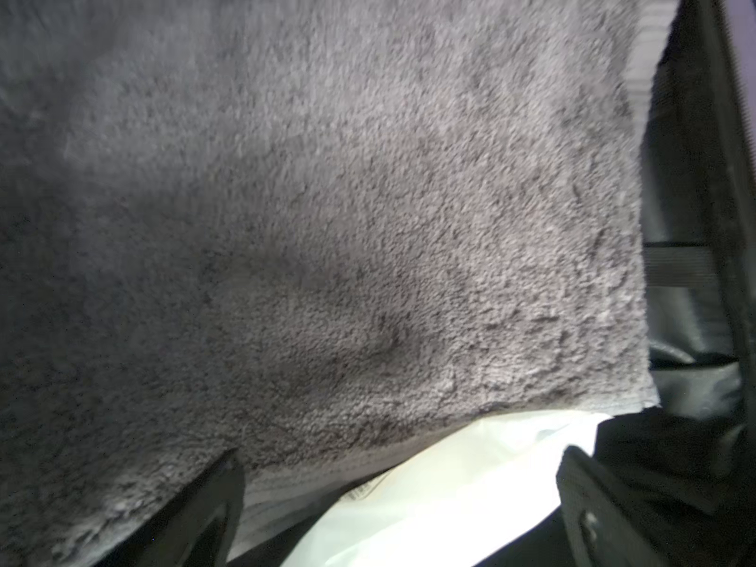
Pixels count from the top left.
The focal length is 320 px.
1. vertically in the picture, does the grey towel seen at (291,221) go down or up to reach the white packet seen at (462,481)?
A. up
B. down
B. down
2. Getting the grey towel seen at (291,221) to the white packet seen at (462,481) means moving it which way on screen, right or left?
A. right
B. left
A. right
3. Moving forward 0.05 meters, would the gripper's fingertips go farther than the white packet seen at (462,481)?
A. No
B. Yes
B. Yes
